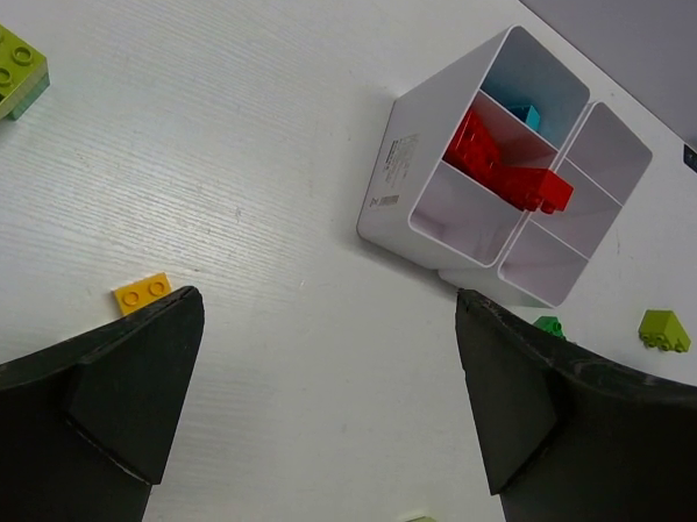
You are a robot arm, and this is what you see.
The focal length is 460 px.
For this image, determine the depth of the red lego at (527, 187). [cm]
Estimated at 32.8 cm.
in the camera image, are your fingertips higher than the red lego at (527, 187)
No.
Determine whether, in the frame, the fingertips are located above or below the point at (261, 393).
In the frame, the fingertips are above the point at (261, 393).
